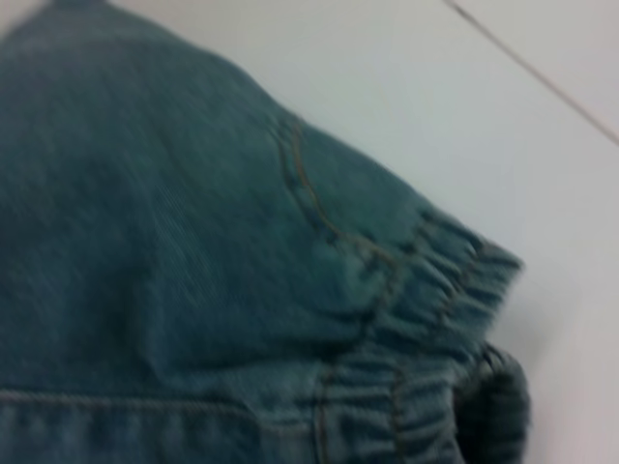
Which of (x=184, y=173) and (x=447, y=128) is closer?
(x=184, y=173)

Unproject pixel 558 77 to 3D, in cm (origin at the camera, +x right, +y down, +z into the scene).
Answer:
(14.6, -9.4, 35.6)

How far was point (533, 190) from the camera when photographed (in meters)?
0.319

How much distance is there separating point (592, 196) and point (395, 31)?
146 millimetres

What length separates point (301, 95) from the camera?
12.36 inches

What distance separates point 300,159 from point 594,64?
0.706 ft

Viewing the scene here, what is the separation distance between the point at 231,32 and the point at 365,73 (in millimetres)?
77

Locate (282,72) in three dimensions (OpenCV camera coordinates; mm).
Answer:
(-18, -87, 318)

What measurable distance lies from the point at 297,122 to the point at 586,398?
189mm

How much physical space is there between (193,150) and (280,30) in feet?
0.359

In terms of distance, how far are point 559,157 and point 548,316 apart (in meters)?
0.096

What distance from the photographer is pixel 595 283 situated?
0.303 meters

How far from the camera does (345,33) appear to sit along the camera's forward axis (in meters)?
0.338

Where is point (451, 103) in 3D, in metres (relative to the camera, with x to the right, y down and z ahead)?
(0.077, -0.073, 0.332)

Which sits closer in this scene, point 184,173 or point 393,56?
point 184,173

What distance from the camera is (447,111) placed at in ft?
1.082

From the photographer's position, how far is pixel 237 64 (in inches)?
12.38

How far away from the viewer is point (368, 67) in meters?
0.331

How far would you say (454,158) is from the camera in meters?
0.317

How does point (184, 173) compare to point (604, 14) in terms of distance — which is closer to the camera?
point (184, 173)

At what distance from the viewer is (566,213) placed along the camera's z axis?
12.48 inches
